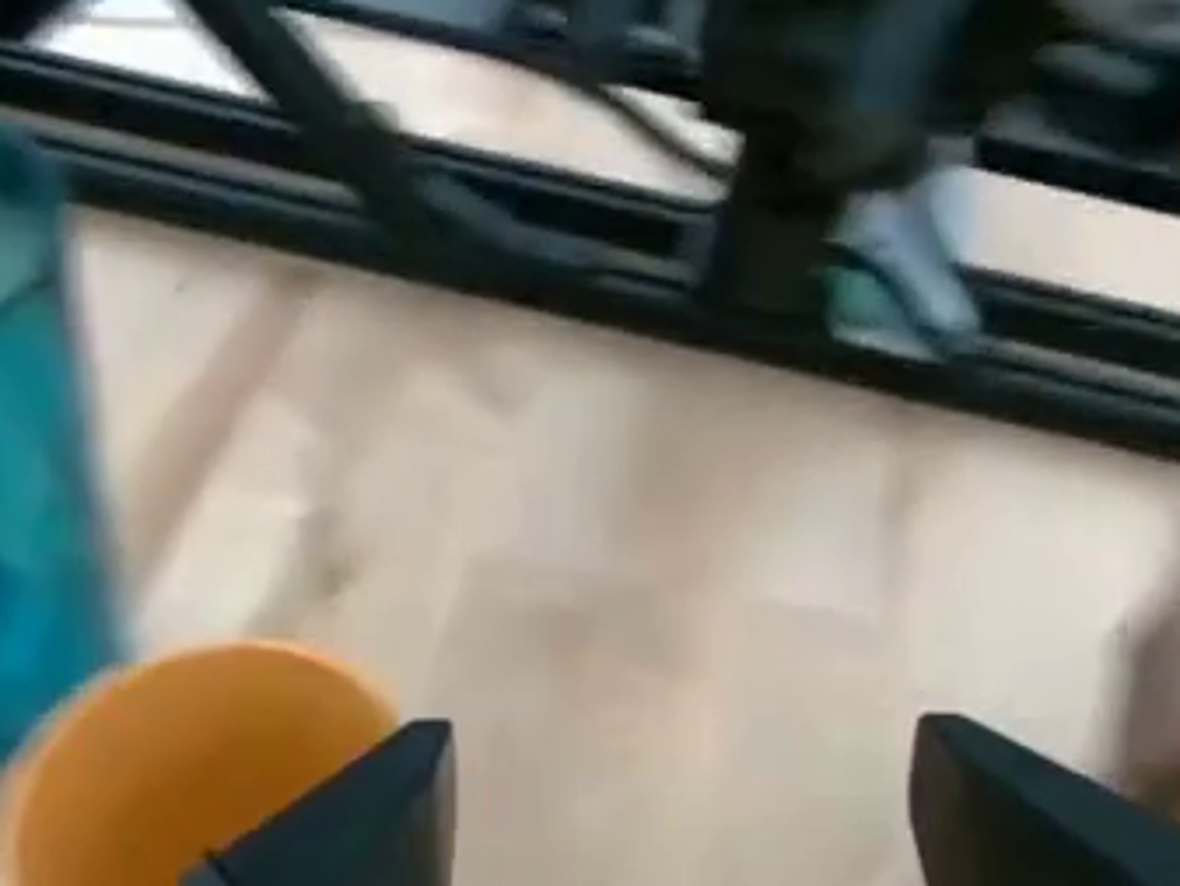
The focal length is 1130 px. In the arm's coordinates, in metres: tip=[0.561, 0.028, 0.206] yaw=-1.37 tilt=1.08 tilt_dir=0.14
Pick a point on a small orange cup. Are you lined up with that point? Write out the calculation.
Small orange cup: at (166, 775)
Where the gripper would land if lowered straight down: below the picture
Error right in the picture ≈ -0.079 m
Error up in the picture ≈ 0.058 m
Picture right, in the arm's axes = (cos(yaw), sin(yaw)) = (cos(-1.37), sin(-1.37)) = (0.199, -0.980)
Picture up, in the arm's axes = (-sin(yaw), cos(yaw)) = (0.980, 0.199)
Move = error right * picture right + error up * picture up = -0.079 * (0.199, -0.980) + 0.058 * (0.980, 0.199) = (0.041, 0.089) m
Target = tip + move = (0.561, 0.028) + (0.041, 0.089) = (0.602, 0.117) m
Distance to move = sqrt(0.041^2 + 0.089^2) = 0.098 m
Lined up (within 0.02 m)? 0.098 >= 0.02, so no
